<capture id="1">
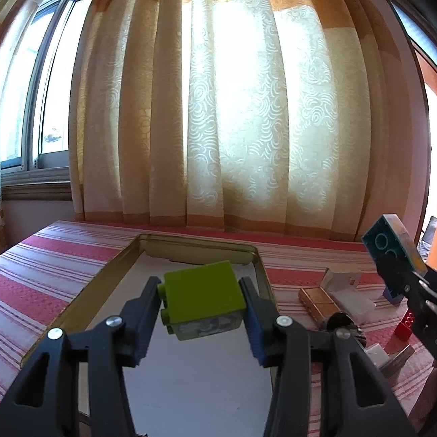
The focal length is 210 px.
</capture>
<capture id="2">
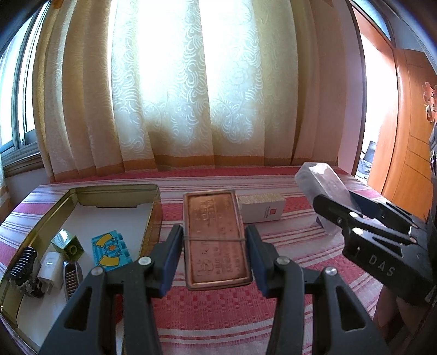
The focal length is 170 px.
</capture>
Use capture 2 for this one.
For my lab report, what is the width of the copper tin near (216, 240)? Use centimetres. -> 4.1
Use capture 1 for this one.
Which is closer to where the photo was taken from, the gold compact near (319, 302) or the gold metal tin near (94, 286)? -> gold metal tin
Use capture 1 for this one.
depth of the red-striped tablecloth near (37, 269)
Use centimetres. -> 27.5
